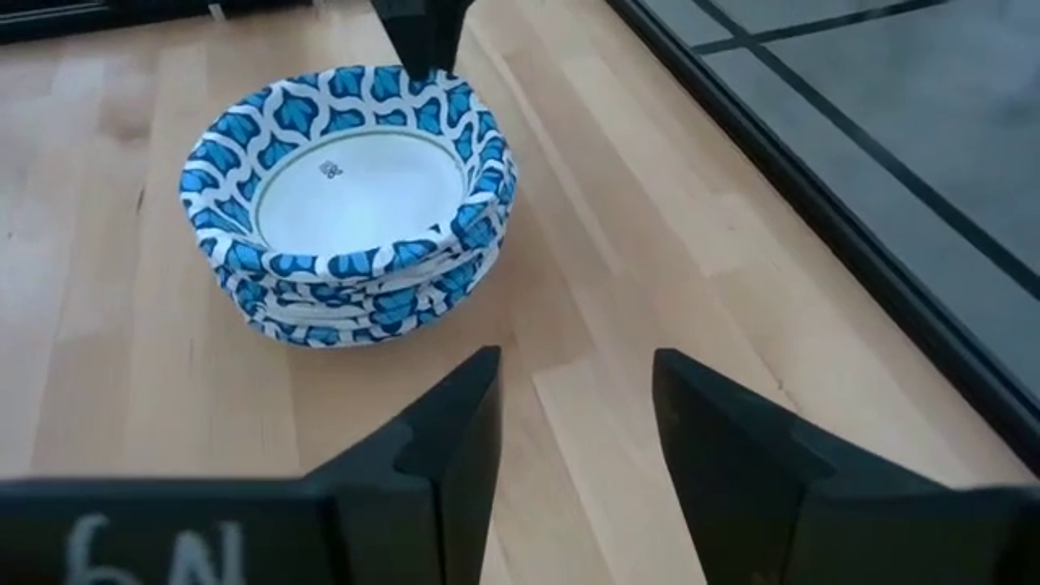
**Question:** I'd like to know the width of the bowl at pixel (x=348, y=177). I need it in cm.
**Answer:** 17.4 centimetres

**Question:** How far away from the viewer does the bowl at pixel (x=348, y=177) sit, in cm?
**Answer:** 34.9 centimetres

